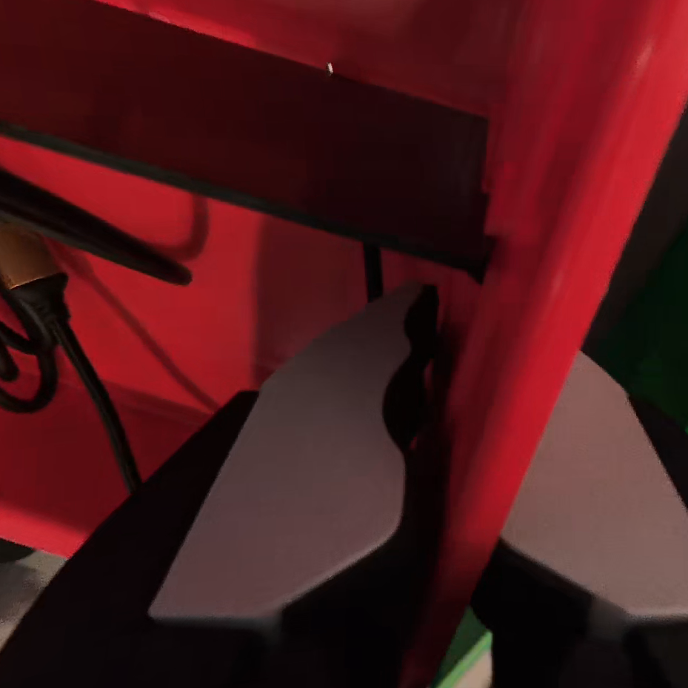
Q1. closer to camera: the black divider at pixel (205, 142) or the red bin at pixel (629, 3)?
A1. the red bin

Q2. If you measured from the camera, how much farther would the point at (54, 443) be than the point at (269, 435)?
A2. 12.2 cm

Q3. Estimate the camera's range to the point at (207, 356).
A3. 20.3 cm

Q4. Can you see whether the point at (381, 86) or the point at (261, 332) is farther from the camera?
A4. the point at (261, 332)

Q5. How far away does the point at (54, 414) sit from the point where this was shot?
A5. 22.1 cm

